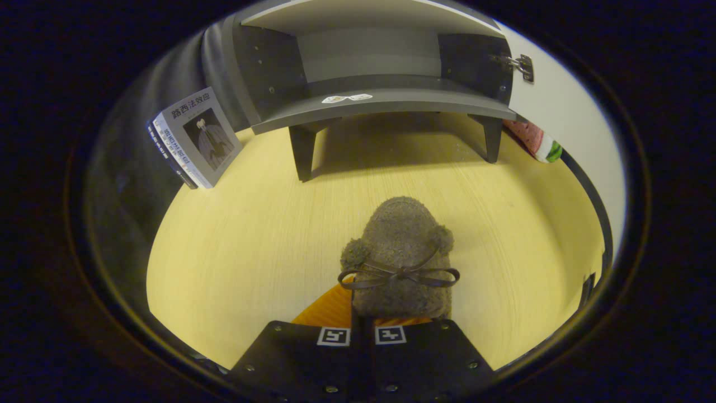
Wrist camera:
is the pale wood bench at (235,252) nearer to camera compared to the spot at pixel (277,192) yes
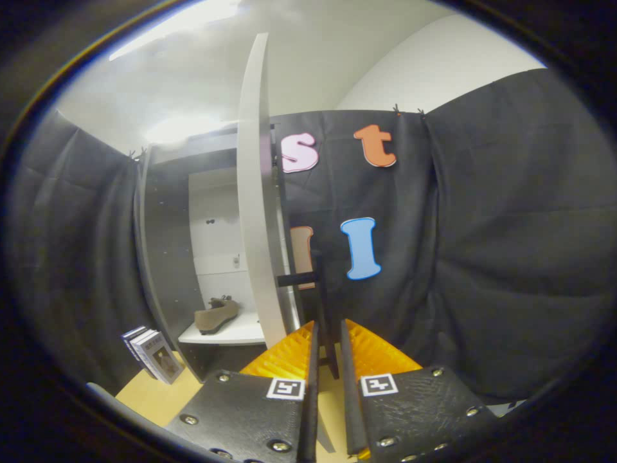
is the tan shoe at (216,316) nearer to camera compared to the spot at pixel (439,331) yes
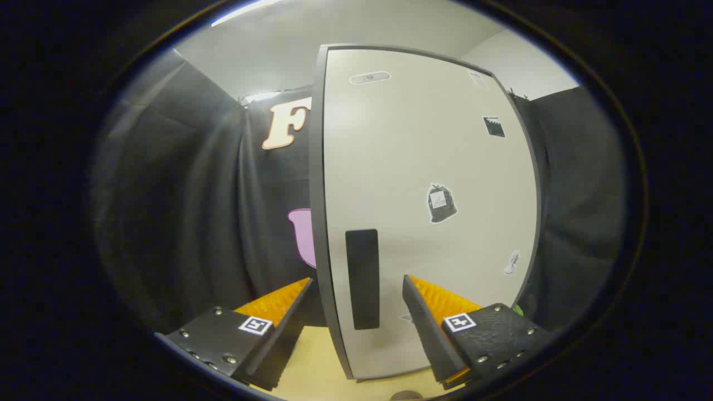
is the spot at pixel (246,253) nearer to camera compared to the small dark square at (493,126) no
